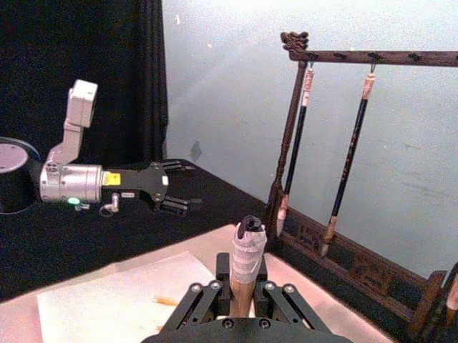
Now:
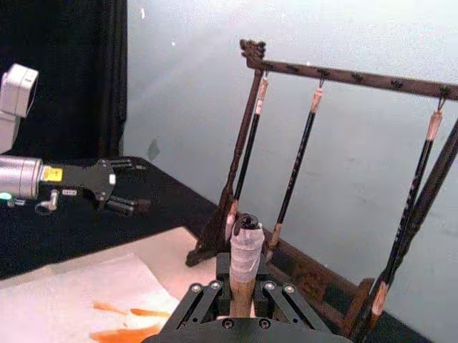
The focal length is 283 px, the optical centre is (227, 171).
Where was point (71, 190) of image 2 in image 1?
[130, 193]
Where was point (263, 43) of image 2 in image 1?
[306, 34]
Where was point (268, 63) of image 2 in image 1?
[312, 53]
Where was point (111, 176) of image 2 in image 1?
[164, 177]
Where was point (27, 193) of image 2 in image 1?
[92, 197]
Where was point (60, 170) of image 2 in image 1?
[118, 174]
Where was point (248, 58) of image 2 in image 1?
[291, 50]
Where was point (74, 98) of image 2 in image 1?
[119, 107]
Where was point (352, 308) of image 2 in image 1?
[422, 302]
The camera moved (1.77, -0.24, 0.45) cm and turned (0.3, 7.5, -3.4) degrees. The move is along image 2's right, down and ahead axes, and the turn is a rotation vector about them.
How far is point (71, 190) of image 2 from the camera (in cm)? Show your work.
In image 1: (130, 193)
Lens distortion: small
Without the rotation = (130, 193) rotated by (-0.3, -7.5, 3.4) degrees = (85, 189)
Parallax in x = 85 - 71 = 14 px
Pixels from centre = 85 - 227 = -142 px
Depth = (focal length · move right - pixels from centre · move ahead) / parallax = (283 · 1.77 - (-142) · 0.45) / 14 = (500.91 - (-63.9)) / 14 = 564.81 / 14 = 40.3 cm
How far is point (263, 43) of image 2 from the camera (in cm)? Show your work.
In image 1: (306, 34)
Lens distortion: small
Without the rotation = (306, 34) rotated by (-0.3, -7.5, 3.4) degrees = (275, 43)
Parallax in x = 275 - 263 = 12 px
Pixels from centre = 275 - 227 = 48 px
Depth = (focal length · move right - pixels from centre · move ahead) / parallax = (283 · 1.77 - 48 · 0.45) / 12 = (500.91 - 21.6) / 12 = 479.31 / 12 = 39.9 cm
